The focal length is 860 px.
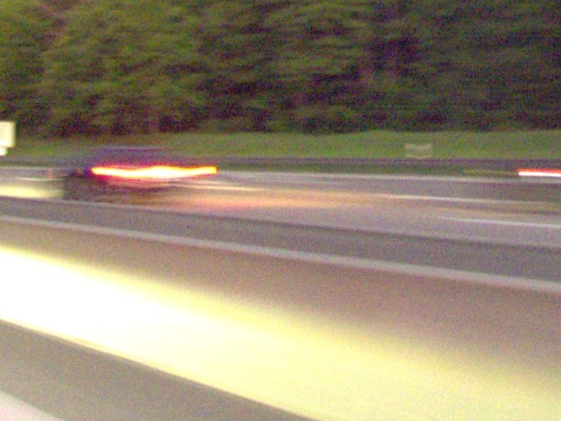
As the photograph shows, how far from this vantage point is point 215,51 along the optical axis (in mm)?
70873

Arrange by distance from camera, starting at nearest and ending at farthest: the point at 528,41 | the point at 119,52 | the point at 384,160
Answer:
the point at 384,160 → the point at 528,41 → the point at 119,52

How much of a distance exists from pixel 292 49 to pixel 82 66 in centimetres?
1641

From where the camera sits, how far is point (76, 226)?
9.94 meters

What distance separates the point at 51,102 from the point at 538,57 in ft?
153

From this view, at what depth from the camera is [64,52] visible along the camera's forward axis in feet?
238

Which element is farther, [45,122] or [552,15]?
[45,122]

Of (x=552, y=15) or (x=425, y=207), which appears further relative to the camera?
(x=552, y=15)

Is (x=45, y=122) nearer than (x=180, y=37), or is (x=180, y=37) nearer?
(x=180, y=37)

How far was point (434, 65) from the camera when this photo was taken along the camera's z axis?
56.6m

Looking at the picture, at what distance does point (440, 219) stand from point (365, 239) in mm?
3280

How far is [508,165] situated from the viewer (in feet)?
104

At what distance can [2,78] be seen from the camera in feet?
274

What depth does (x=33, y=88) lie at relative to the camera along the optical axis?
8127 cm

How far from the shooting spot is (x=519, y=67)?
48.3m

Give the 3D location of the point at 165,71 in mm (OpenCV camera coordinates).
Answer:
(-8751, -10607, 70200)

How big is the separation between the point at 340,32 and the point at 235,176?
45.3 m

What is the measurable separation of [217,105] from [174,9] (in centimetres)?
1017

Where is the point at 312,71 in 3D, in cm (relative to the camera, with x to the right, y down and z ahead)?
(232, -966, 6189)

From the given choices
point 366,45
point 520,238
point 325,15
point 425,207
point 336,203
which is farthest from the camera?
point 366,45

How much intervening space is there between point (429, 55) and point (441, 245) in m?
47.0

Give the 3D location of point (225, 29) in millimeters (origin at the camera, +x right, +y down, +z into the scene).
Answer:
(-4186, -13919, 69761)

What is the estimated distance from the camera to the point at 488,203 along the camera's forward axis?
1979 cm
